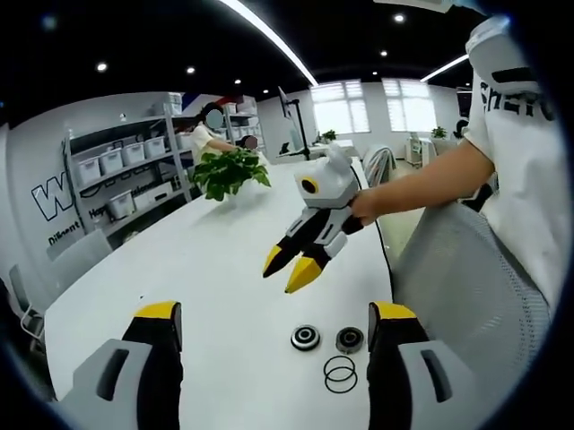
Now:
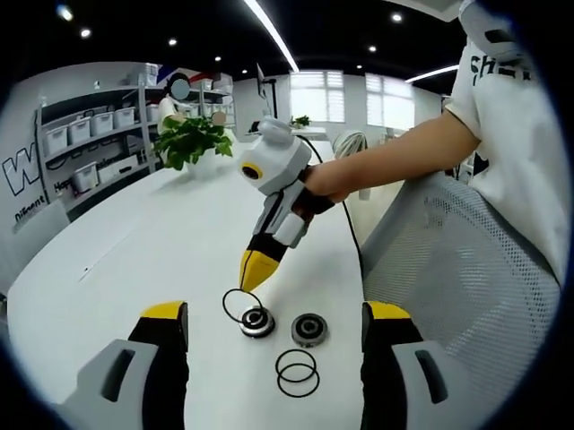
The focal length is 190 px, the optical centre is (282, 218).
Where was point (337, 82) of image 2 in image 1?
[357, 92]
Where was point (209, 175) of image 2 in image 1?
[249, 203]
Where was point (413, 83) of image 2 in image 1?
[428, 81]
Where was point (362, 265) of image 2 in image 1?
[393, 284]
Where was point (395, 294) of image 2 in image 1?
[418, 308]
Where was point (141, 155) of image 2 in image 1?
[175, 181]
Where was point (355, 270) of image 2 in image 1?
[386, 286]
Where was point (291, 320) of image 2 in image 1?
[335, 333]
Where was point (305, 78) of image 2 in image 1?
[325, 91]
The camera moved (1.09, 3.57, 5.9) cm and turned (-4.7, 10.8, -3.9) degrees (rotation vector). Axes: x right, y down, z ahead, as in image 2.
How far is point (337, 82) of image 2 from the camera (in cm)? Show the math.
Same point in image 1: (357, 92)
Lens distortion: too large to triangulate
Estimated depth ≈ 436.9 cm
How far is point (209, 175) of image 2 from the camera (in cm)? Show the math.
Same point in image 1: (249, 203)
Lens distortion: small
Without the rotation = (249, 203) rotated by (4.7, -10.8, 3.9) degrees = (212, 182)
Parallax in y = 182 - 175 = 7 px, too small to triangulate
Estimated depth ≈ 81.8 cm
